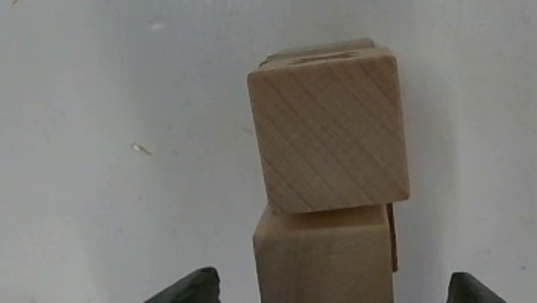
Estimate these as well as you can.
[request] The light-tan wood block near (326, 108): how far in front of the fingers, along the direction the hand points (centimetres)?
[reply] 1.2 cm
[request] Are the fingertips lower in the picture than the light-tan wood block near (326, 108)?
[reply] yes
